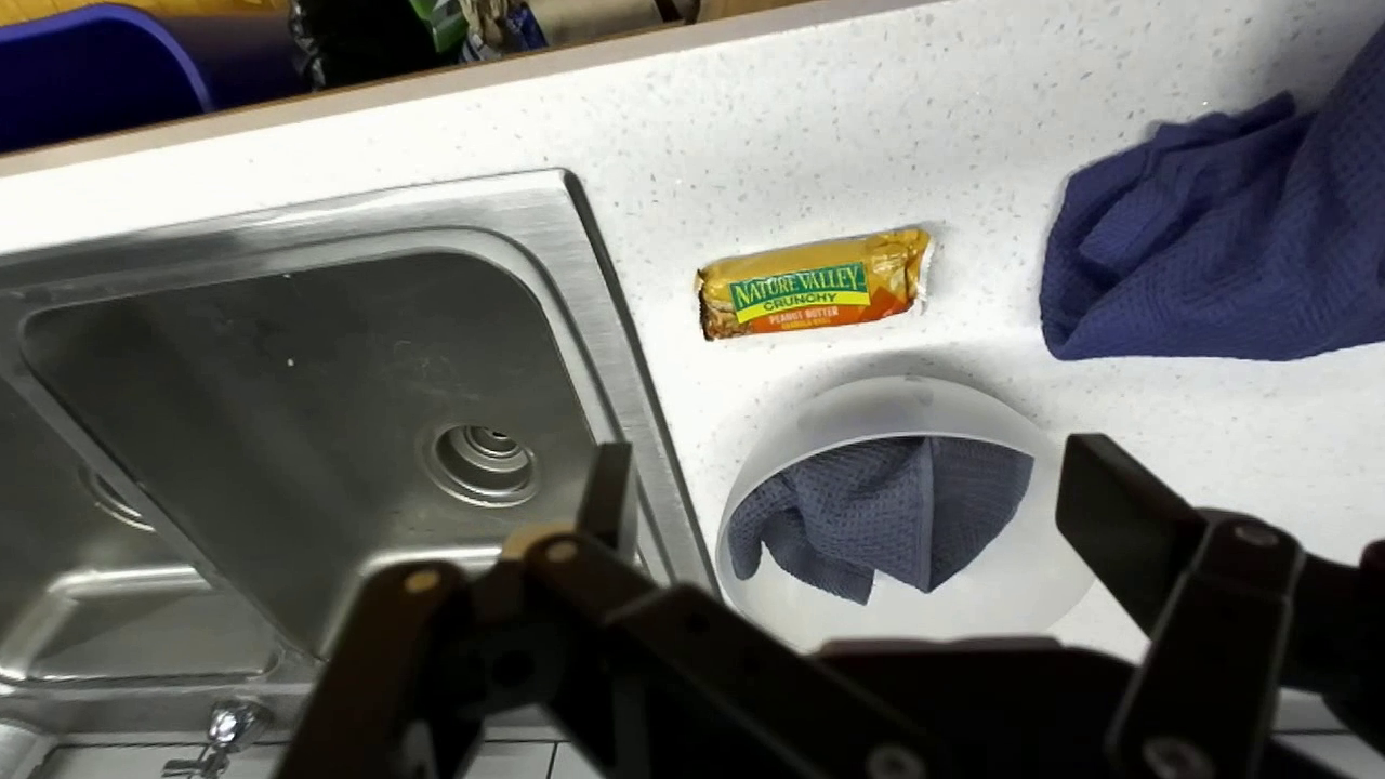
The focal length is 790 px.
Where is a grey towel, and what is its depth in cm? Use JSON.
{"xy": [865, 504], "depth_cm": 41.2}
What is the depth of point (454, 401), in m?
0.556
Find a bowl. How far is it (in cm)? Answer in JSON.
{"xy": [908, 407], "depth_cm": 40.3}
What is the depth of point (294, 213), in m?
0.426
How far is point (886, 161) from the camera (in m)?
0.373
